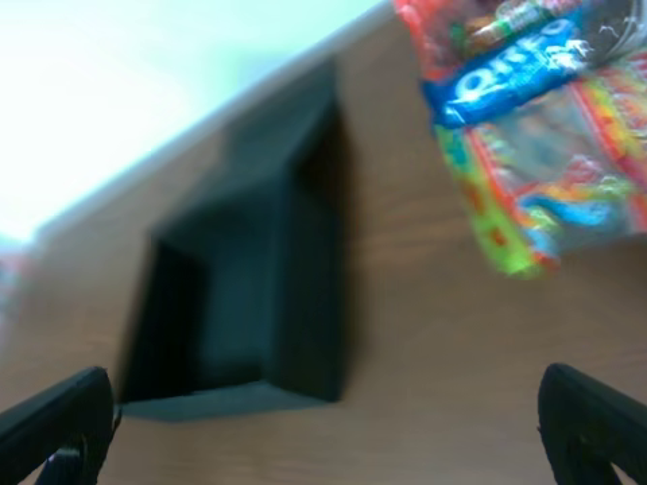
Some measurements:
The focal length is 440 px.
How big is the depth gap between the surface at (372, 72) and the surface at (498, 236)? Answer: The surface at (372, 72) sits 20 centimeters further back.
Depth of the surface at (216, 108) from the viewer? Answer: Roughly 69 centimeters from the viewpoint.
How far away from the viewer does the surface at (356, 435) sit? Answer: The surface at (356, 435) sits about 31 centimeters away.
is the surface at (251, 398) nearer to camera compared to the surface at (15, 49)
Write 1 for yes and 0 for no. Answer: 1
